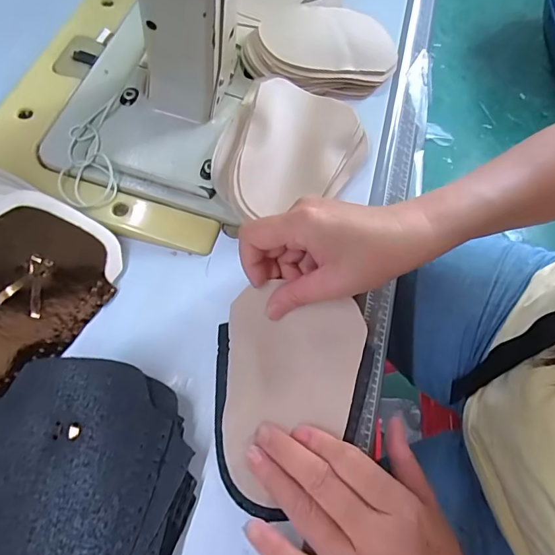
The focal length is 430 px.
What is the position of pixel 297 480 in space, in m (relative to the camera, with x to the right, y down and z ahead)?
(0.012, 0.109, 0.249)

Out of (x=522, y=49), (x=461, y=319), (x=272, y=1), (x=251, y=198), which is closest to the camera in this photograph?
(x=251, y=198)

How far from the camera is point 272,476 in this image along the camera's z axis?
10.13 inches

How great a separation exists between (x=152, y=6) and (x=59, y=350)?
23.2 centimetres

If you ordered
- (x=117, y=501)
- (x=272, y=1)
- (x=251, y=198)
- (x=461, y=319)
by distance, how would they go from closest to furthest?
(x=117, y=501) < (x=251, y=198) < (x=272, y=1) < (x=461, y=319)

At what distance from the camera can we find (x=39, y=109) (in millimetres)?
339

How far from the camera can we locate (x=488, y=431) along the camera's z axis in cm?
36.7

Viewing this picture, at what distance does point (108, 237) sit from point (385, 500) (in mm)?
242

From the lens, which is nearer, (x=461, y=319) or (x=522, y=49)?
(x=461, y=319)

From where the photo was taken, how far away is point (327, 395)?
281mm

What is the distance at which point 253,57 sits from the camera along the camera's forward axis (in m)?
0.356

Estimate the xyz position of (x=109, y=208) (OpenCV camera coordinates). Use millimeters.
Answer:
(-125, -53, 319)

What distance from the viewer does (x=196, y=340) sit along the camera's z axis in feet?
0.973

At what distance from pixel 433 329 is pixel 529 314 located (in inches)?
4.36

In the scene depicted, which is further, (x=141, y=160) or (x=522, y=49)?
(x=522, y=49)

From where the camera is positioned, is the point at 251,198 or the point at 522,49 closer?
the point at 251,198

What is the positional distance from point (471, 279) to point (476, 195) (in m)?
0.201

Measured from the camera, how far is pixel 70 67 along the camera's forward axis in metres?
0.355

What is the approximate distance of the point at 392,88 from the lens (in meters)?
0.385

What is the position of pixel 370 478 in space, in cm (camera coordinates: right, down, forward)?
(5.1, 10.8, 24.5)

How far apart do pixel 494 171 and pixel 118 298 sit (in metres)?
0.290

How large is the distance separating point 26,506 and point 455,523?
344 mm

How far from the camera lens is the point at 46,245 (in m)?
0.289
